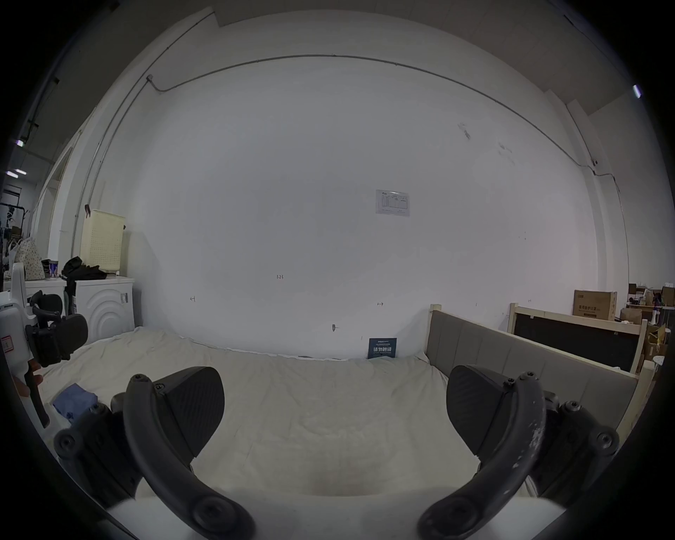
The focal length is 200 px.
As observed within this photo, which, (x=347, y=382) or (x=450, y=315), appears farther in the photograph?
(x=450, y=315)

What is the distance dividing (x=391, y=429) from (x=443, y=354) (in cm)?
53.4

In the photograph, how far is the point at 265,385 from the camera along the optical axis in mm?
710

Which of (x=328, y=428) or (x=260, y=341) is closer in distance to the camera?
(x=328, y=428)

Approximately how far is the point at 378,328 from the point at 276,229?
859 mm

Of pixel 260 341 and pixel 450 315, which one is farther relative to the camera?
pixel 260 341

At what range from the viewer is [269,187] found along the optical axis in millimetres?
1153

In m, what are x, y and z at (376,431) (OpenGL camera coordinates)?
(0.119, -0.495, -0.476)

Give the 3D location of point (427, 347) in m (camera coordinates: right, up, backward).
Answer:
(0.533, -0.456, -1.053)

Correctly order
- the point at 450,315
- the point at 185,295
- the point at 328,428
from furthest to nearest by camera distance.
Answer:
the point at 185,295, the point at 450,315, the point at 328,428

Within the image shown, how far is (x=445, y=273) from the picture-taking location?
1.19 metres

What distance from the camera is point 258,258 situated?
1144 mm

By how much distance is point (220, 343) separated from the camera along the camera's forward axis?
111.4 centimetres

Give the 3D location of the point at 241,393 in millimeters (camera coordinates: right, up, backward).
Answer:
(-372, -472, -617)

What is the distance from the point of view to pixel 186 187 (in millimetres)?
1127

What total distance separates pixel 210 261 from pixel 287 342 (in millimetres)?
721

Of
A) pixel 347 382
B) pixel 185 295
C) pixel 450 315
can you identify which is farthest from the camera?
pixel 185 295

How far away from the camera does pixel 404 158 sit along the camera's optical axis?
119.9cm

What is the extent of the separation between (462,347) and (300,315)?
877 millimetres

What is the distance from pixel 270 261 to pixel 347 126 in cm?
108.6

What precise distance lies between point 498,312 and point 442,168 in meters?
1.18

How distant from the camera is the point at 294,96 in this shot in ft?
3.84

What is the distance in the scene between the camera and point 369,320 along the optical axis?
3.825 feet
